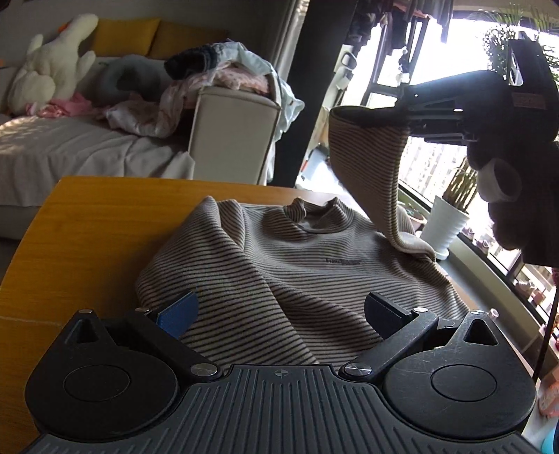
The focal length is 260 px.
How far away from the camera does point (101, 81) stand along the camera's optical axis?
2.746 ft

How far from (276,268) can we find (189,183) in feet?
0.73

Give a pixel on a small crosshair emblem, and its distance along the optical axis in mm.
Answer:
(278, 372), 61 mm

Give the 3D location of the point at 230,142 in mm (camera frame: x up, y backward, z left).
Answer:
(255, -715, 144)

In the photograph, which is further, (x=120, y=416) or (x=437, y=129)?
(x=437, y=129)

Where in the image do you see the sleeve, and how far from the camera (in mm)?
(370, 167), 230 mm

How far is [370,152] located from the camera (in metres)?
0.22

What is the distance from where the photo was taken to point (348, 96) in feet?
11.41

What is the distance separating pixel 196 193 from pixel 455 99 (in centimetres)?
33.5

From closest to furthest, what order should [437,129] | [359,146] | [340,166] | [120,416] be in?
[120,416]
[437,129]
[359,146]
[340,166]

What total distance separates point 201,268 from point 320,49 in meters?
1.30

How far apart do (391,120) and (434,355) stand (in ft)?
0.63

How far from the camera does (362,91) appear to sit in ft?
10.28

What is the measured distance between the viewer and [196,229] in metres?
0.20

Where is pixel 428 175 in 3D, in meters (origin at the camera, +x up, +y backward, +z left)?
(0.550, -2.264, -1.482)

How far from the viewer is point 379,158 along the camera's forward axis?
217 millimetres

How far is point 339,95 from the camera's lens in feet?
11.85

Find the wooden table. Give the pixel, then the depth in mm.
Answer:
(87, 223), 234 mm

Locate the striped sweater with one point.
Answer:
(279, 265)

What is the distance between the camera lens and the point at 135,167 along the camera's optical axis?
64.9cm

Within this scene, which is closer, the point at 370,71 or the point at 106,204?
the point at 106,204
